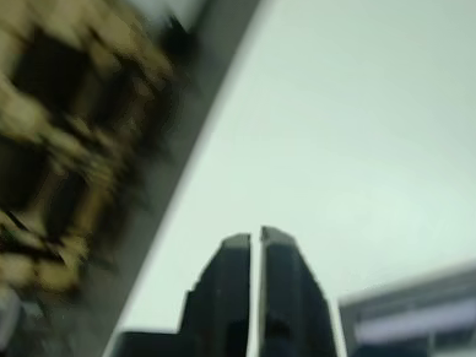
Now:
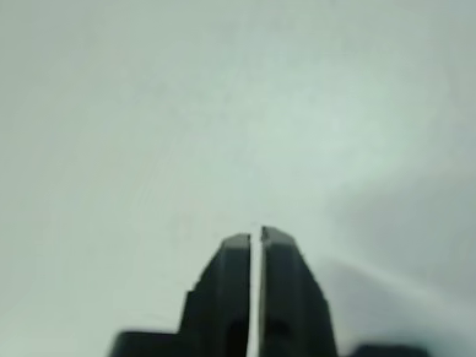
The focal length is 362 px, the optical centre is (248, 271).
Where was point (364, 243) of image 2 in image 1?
[473, 225]
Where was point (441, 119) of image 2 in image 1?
out of view
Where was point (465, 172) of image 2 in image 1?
out of view
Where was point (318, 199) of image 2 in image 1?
[447, 204]
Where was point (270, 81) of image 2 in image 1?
[423, 148]
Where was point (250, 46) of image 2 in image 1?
[413, 131]
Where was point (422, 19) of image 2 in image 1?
out of view
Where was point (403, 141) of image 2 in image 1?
out of view
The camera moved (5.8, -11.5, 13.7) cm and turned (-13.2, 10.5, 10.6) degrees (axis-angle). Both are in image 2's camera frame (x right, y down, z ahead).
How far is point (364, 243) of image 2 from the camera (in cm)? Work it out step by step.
In image 1: (473, 225)
Lens distortion: small
With the camera's turn undone = (473, 225) rotated by (13.2, -10.5, -10.6) degrees = (382, 110)
Disparity in y = 110 - 243 = -133 px
Pixels from centre = 110 - 271 = -161 px
Depth = (focal length * move down - pixels from centre * move ahead) / disparity = (362 * (-11.5) - (-161) * 13.7) / (-133) = (-4163 - (-2205.7)) / (-133) = -1957.3 / (-133) = 14.7 cm
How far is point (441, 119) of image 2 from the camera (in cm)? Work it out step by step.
In image 1: out of view, so can't triangulate
Depth by eye ~ 12.9 cm
